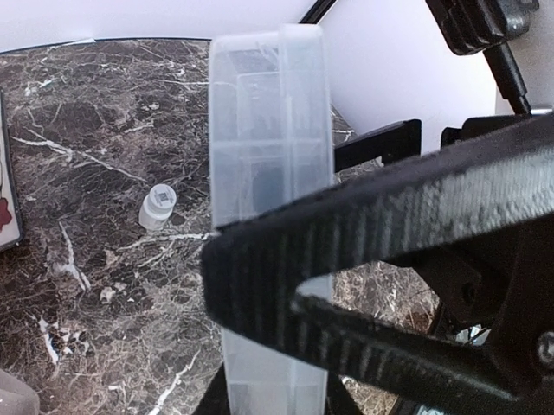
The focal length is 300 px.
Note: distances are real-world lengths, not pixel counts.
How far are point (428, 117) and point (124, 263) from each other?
0.677 metres

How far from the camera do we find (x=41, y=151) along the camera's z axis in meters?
0.248

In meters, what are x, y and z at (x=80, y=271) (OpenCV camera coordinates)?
(-0.169, 0.056, 0.224)

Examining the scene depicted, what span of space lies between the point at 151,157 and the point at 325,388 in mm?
318

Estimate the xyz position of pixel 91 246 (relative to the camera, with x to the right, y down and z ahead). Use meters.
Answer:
(-0.166, 0.035, 0.241)

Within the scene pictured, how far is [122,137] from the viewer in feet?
1.042

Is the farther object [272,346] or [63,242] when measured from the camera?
[63,242]

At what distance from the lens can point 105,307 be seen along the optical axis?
8.76 inches

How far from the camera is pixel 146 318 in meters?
0.239

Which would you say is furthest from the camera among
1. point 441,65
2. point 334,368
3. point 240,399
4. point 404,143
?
point 441,65

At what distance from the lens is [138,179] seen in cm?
30.3

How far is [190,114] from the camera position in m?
0.397

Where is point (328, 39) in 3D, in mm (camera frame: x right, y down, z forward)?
(159, -457, 703)

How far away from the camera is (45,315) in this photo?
18.7cm

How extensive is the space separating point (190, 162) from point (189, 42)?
0.297 metres

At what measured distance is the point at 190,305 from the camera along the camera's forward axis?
26.8cm

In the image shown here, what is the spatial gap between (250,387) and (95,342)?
204mm

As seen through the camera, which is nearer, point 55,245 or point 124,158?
point 55,245

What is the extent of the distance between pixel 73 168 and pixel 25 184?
5.6 cm

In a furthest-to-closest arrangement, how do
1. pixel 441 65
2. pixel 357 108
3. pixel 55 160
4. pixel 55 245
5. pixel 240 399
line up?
pixel 357 108 > pixel 441 65 > pixel 55 160 > pixel 55 245 > pixel 240 399

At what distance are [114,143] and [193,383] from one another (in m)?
0.270

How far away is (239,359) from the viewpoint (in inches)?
2.74
